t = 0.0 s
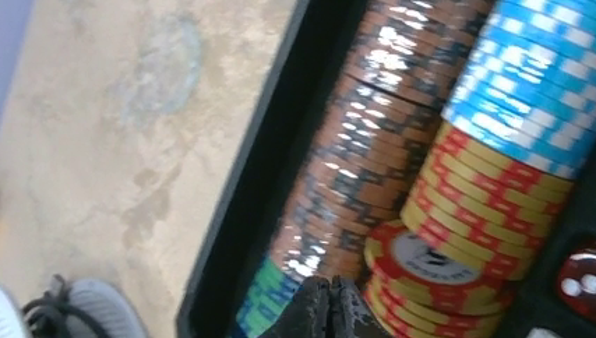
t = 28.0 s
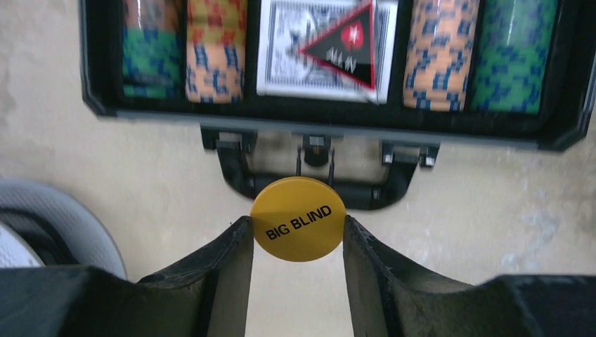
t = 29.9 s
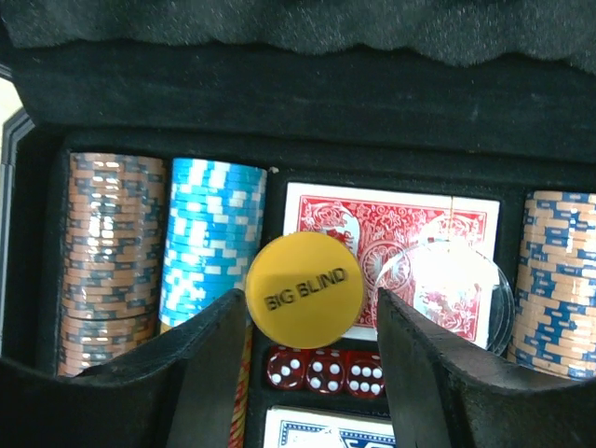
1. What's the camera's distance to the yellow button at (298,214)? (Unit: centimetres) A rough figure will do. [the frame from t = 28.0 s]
14 cm.
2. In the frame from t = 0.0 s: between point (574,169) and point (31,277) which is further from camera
Point (31,277).
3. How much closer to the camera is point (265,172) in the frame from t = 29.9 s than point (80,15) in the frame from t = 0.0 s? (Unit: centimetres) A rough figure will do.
30 cm.
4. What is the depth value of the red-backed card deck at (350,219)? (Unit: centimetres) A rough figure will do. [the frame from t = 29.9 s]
17 cm.
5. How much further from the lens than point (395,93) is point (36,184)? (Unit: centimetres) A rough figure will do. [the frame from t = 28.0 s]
6 cm.
